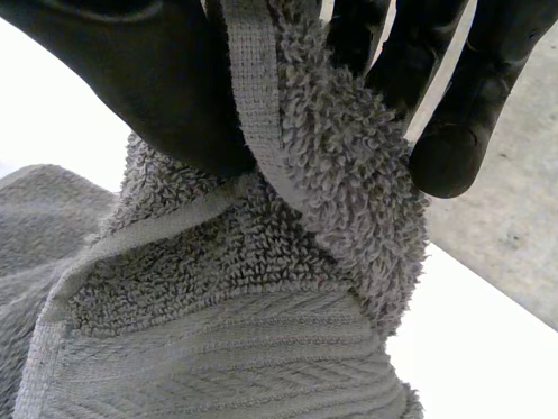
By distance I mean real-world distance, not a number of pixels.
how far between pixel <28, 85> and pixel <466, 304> 0.688 m.
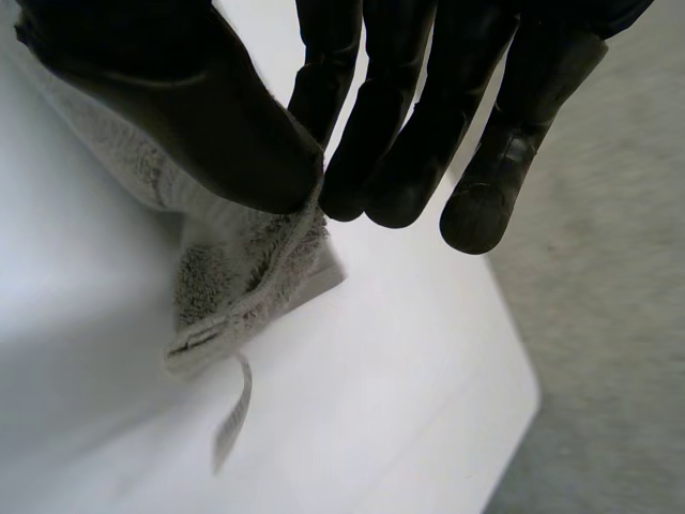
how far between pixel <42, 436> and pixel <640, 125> 0.736 m.
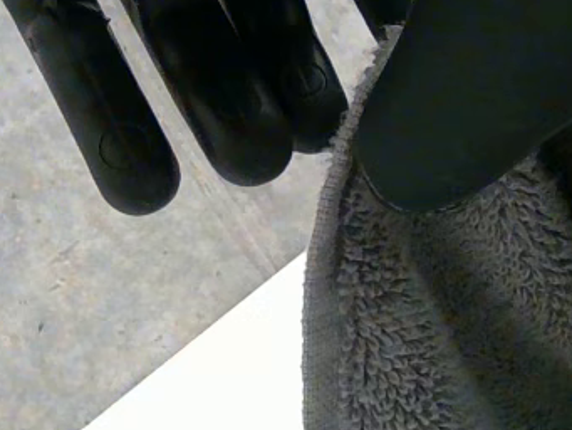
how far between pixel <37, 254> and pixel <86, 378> 0.125 m.
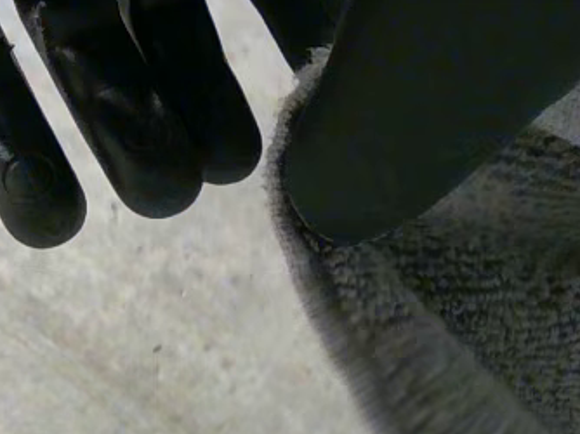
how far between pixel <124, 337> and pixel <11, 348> 0.120 m.
